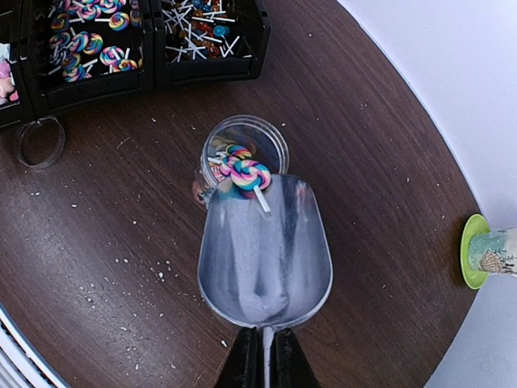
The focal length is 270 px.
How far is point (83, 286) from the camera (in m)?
0.236
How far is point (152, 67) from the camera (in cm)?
22.3
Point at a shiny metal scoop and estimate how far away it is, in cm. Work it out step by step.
Position in the image: (264, 274)
Edges: (200, 252), (329, 252)
Span in the image = 329 − 200 = 129 px
True span ≈ 5.9 cm
Distance = focal length × true span / span in the image = 270 × 5.9 / 129 = 12.3 cm
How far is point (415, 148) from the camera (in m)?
0.420
